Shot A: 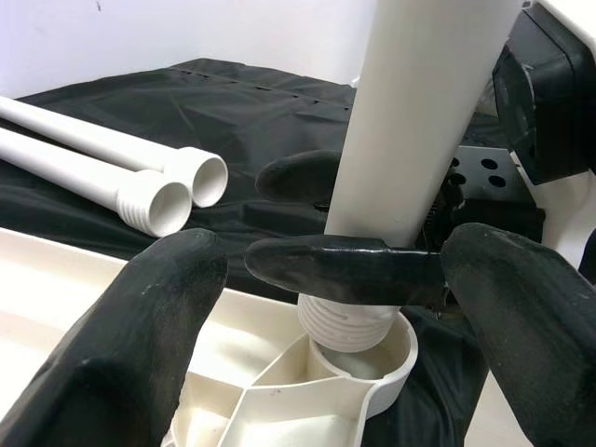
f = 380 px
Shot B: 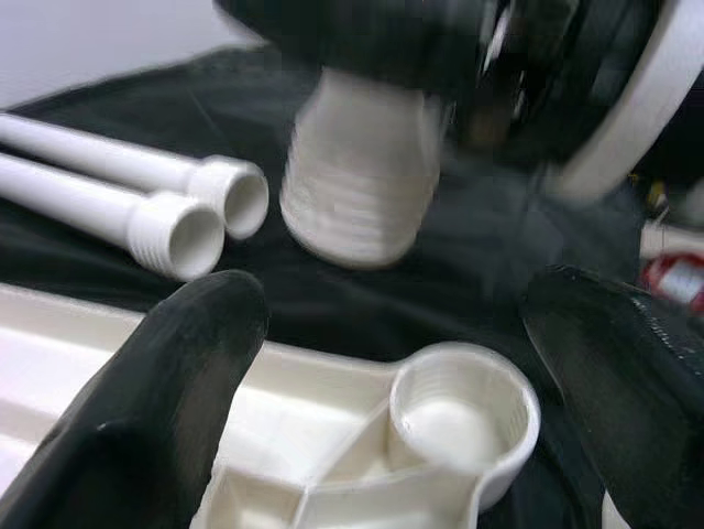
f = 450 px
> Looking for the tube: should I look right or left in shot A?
left
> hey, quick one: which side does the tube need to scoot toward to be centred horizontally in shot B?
right
